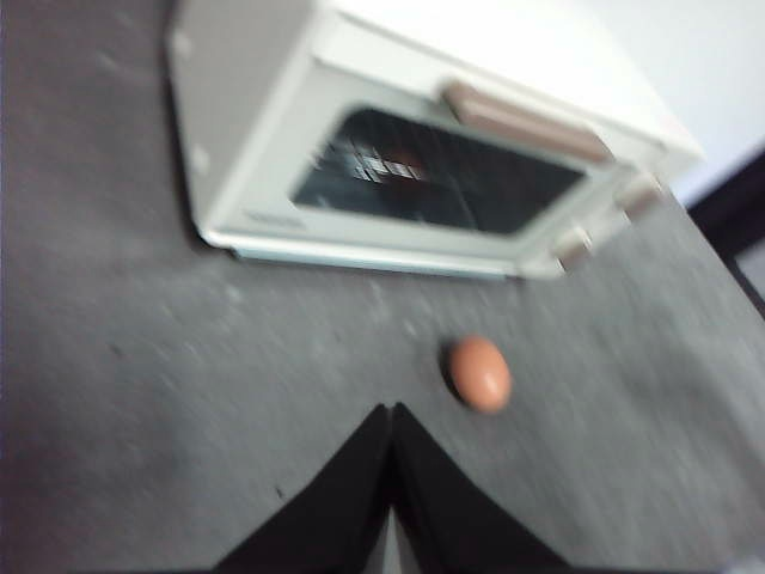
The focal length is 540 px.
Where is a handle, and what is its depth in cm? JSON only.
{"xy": [482, 113], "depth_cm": 28.3}
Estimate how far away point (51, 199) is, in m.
0.338
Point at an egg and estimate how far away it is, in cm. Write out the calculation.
Position in the image: (479, 371)
Endpoints: (462, 339), (498, 410)
Apparent size = √((498 - 462)² + (410 - 339)²) = 80 px
Actual size ≈ 6.1 cm
Depth = focal length × actual size / apparent size = 540 × 6.1 / 80 = 41.2 cm
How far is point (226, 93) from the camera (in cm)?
31.9
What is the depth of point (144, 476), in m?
0.278
